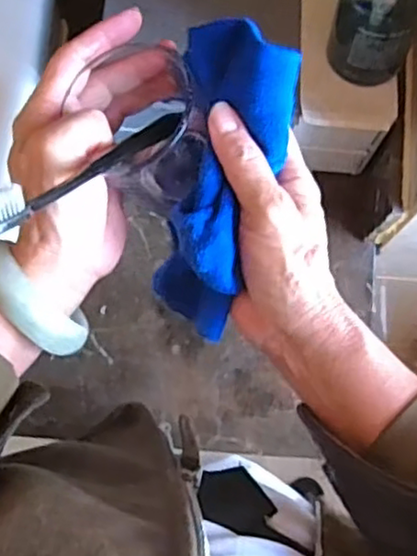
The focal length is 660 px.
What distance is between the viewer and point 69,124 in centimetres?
31.3

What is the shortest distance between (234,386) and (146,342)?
89 millimetres

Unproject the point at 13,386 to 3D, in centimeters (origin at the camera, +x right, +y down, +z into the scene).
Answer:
(-9.8, 5.4, 34.0)

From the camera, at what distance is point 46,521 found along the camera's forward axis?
0.871ft

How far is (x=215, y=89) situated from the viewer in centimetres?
33.0

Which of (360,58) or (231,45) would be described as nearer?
(231,45)

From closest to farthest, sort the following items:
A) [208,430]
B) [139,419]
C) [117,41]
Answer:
[117,41] < [139,419] < [208,430]

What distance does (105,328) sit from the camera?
61.5 cm

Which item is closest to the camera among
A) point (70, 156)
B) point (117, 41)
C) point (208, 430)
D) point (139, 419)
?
point (70, 156)

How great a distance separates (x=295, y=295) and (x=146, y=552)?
0.127 metres

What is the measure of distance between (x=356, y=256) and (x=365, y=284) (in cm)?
2.7

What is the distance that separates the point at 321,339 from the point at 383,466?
62mm

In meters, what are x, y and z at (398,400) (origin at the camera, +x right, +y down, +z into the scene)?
(0.087, 0.056, 0.312)

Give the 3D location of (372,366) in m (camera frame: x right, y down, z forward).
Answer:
(0.077, 0.041, 0.315)

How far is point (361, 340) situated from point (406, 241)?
12.38 inches

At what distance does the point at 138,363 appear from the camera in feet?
2.007

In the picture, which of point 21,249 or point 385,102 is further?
point 385,102

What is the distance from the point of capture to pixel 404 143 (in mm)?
547

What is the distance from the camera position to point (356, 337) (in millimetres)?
318

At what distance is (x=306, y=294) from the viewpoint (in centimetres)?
31.8

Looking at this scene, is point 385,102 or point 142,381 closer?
point 385,102

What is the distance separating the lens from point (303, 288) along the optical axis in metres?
0.317

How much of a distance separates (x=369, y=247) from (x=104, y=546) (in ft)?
1.447
